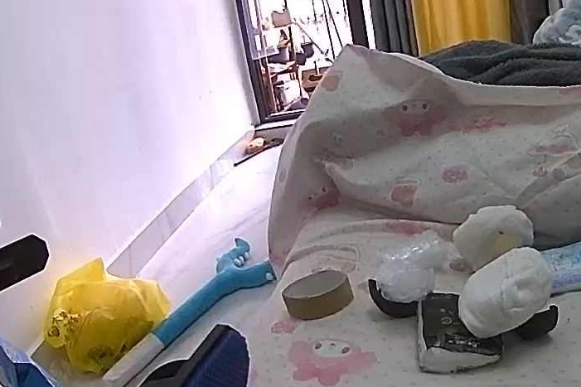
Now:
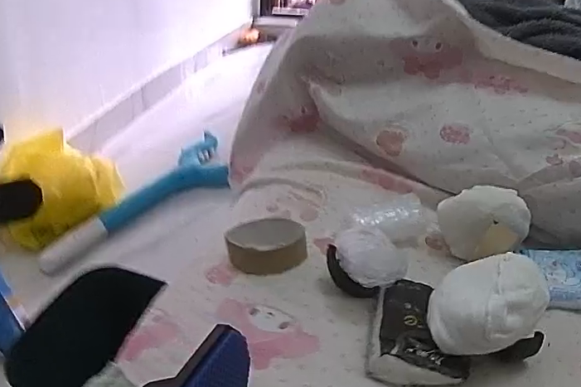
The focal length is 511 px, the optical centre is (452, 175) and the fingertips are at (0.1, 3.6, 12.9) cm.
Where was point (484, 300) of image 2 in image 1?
[498, 286]
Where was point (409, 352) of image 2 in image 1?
[449, 343]
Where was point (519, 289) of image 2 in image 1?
[524, 271]
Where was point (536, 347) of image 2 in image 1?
[554, 319]
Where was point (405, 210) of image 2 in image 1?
[426, 242]
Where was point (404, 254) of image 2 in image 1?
[431, 274]
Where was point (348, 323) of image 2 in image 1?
[398, 338]
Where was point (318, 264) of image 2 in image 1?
[365, 301]
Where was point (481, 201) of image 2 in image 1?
[486, 220]
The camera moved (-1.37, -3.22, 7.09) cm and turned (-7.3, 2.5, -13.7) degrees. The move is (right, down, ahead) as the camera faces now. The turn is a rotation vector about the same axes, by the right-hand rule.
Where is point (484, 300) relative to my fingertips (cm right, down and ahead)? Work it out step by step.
Same point in image 1: (498, 286)
Lens distortion: small
With the camera's turn undone = (498, 286) rotated by (7.3, -2.5, 13.7) degrees = (456, 225)
Parallax in y = 225 − 300 = -75 px
Pixels from centre = 225 − 175 = 50 px
Depth = (focal length × move down − pixels from centre × move ahead) ÷ parallax = (511 × (-3.22) − 50 × 7.09) ÷ (-75) = (-1645.42 − 354.5) ÷ (-75) = -1999.92 ÷ (-75) = 26.7 cm
Right of the camera ≈ 1.7 cm
Down from the camera ≈ 6.7 cm
Offset = (right, down, depth) − fingertips = (1.7, 6.7, 26.7) − (0.1, 3.6, 12.9) = (1.6, 3.1, 13.8) cm
Is that point where the fingertips would close? no
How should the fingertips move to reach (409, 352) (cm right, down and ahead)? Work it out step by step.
Same point in image 1: (449, 343)
Lens distortion: small
With the camera's turn undone = (449, 343) rotated by (7.3, -2.5, 13.7) degrees = (396, 266)
Parallax in y = 266 − 352 = -86 px
Pixels from centre = 266 − 175 = 91 px
Depth = (focal length × move down − pixels from centre × move ahead) ÷ parallax = (511 × (-3.22) − 91 × 7.09) ÷ (-86) = (-1645.42 − 645.19) ÷ (-86) = -2290.61 ÷ (-86) = 26.6 cm
Right of the camera ≈ -2.4 cm
Down from the camera ≈ 9.7 cm
Offset = (right, down, depth) − fingertips = (-2.4, 9.7, 26.6) − (0.1, 3.6, 12.9) = (-2.5, 6.1, 13.7) cm
Is that point where the fingertips would close? no
